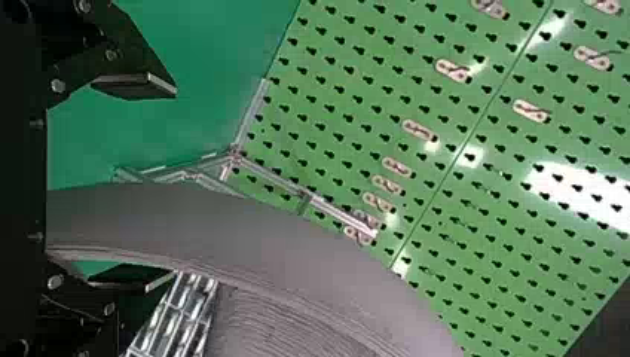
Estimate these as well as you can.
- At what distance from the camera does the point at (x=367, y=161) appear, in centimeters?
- That's 78.9 centimetres.
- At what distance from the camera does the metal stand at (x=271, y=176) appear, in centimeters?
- That's 80.8 centimetres.
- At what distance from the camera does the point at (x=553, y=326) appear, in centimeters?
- That's 80.8 centimetres.
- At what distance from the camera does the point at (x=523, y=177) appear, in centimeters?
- That's 75.2 centimetres.
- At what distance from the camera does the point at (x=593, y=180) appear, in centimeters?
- That's 73.4 centimetres.
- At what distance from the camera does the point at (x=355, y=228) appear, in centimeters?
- That's 81.9 centimetres.
